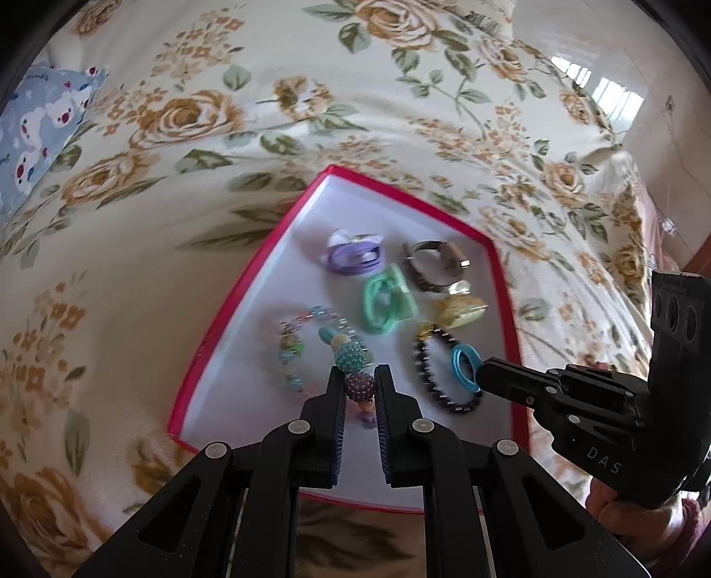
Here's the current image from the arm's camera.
(1) At what distance from the camera does point (250,197) appear in centimetres? Round it. Write numbers in words.
Solution: twenty-five centimetres
(2) At what distance from the camera does point (310,338) appear in centimetres? Round it. Write numbers in words.
Solution: seventeen centimetres
(3) At what distance from the camera does point (378,173) appear in centimetres? Round it. Write numbers in words.
Solution: thirty-five centimetres
(4) At what distance from the camera does point (229,458) appear in centimetres? Round it. Write numbers in words.
Solution: six centimetres
(5) At what distance from the camera does point (454,337) appear in centimetres? Round it. Write numbers in words.
Solution: twenty-two centimetres
(6) At what distance from the camera does point (435,98) appear in centimetres? Round it. Write numbers in words.
Solution: forty centimetres
(7) Where along the depth axis is point (442,312), counting from the camera in centimetres? Round it. Write numbers in words.
Solution: twenty-two centimetres
